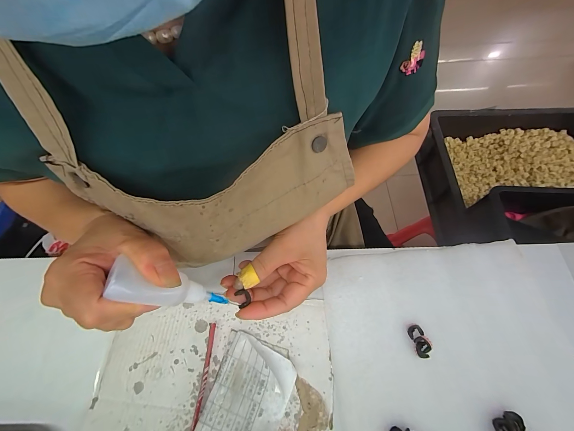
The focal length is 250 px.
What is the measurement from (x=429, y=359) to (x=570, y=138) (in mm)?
784

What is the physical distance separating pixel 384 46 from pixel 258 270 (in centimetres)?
20.2

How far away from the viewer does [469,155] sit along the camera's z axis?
69.0cm

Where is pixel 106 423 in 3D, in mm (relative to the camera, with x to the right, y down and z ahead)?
(-174, 200, 240)

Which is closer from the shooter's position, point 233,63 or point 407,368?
point 233,63

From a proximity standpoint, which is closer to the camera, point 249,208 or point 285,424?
point 249,208

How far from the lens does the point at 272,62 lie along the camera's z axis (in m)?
0.161

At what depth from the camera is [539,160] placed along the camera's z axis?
0.642 metres

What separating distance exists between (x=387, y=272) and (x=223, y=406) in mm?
222

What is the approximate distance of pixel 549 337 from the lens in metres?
0.264

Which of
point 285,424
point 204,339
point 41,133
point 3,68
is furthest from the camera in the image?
point 204,339

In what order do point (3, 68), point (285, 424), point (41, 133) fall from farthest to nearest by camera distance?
1. point (285, 424)
2. point (41, 133)
3. point (3, 68)

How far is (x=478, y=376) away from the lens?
253 mm

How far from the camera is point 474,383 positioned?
0.826ft

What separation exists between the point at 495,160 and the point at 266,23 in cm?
78.4

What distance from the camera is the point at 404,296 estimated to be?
0.283 m

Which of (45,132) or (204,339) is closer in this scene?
(45,132)

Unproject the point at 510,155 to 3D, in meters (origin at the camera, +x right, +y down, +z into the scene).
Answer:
(0.598, -0.160, 0.664)

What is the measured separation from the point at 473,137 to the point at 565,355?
0.603 metres

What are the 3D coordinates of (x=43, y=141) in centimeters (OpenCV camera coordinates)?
(-15.7, -4.8, 16.1)

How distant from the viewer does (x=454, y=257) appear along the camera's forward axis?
0.997 feet

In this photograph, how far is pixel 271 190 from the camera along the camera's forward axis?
200 millimetres

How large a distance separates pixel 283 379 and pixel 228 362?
0.058 m
